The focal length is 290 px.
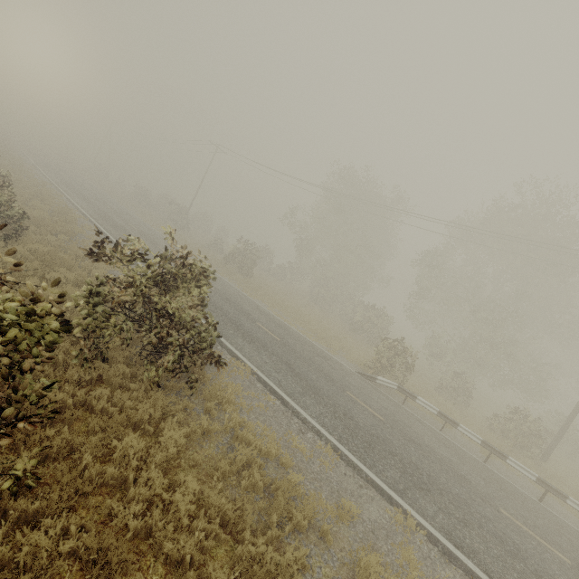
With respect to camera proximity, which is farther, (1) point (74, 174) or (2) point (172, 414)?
(1) point (74, 174)

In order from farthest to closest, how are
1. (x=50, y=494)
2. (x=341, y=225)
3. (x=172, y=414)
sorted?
(x=341, y=225) > (x=172, y=414) > (x=50, y=494)

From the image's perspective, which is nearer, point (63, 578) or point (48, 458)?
point (63, 578)

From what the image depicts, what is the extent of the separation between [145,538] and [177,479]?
862 millimetres

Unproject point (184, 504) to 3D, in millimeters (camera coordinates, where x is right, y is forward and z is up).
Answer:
(-1665, 4574, -3395)

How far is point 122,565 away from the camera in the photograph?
3570 mm

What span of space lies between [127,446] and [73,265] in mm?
9079

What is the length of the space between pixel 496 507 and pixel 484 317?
15.4 metres

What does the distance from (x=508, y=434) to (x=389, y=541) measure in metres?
14.3

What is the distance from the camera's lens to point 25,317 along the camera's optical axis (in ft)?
11.0

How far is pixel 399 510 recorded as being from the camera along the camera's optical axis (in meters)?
7.07

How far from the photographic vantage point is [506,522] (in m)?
8.51

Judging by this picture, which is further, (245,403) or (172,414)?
(245,403)

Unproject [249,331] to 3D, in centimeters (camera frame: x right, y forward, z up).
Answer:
(-191, 1371, -199)

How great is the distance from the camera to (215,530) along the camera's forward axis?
15.6 ft

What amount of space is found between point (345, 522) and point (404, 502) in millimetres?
2286

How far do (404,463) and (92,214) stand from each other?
83.6ft

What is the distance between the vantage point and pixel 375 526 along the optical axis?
6.45 m

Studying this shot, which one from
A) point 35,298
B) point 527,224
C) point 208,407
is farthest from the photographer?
point 527,224

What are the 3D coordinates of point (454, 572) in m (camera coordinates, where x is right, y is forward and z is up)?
(3.56, 6.23, -6.09)

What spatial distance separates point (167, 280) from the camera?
23.7 feet
